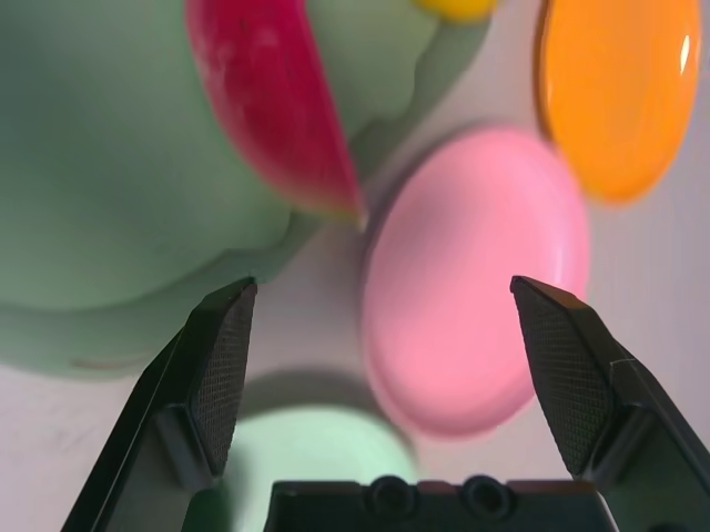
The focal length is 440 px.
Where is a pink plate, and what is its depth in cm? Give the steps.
Pixel: (489, 213)
Opposite edges: (401, 425), (541, 143)
Apparent size = √((541 − 401)² + (425 − 143)²) = 315 px
Actual size ≈ 18.3 cm
Distance from the camera = focal length × actual size ÷ apparent size = 440 × 18.3 ÷ 315 = 25.6 cm
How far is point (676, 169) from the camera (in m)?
0.343
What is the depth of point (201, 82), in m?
0.180
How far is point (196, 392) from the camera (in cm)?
8.0
